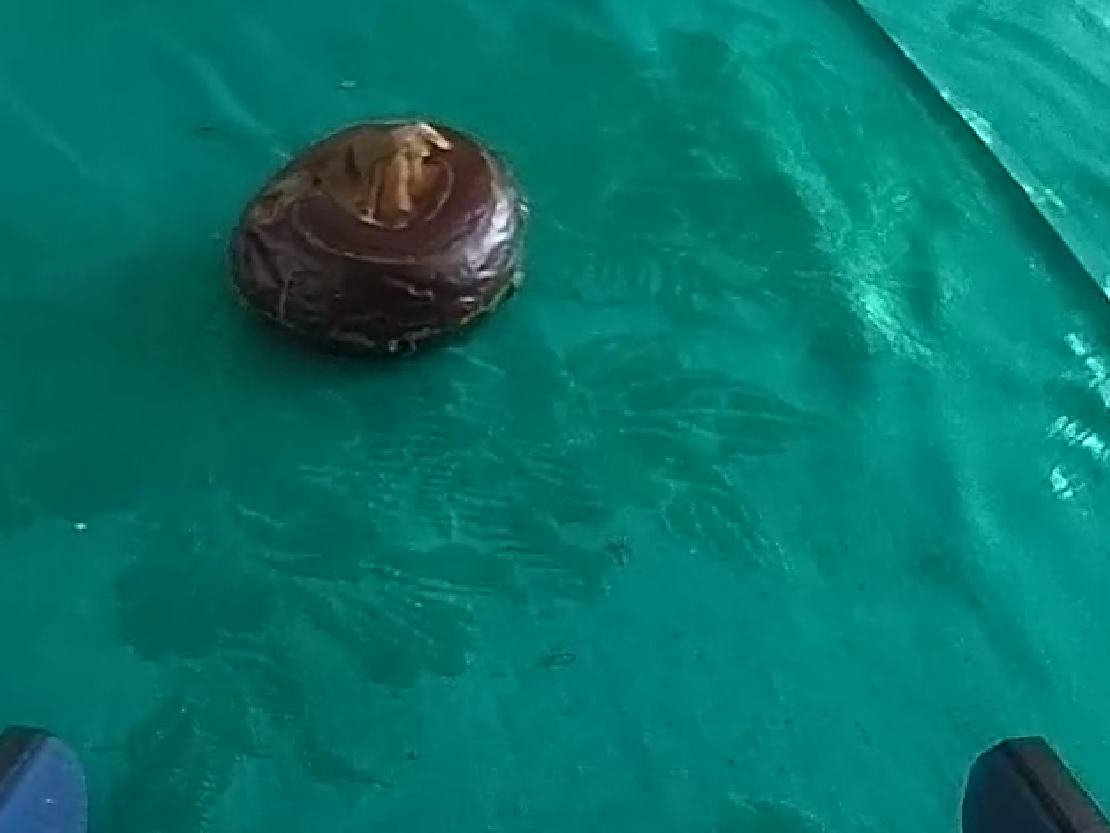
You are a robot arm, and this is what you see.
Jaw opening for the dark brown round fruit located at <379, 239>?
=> 4.2 cm
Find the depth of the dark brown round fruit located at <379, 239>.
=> 15.0 cm
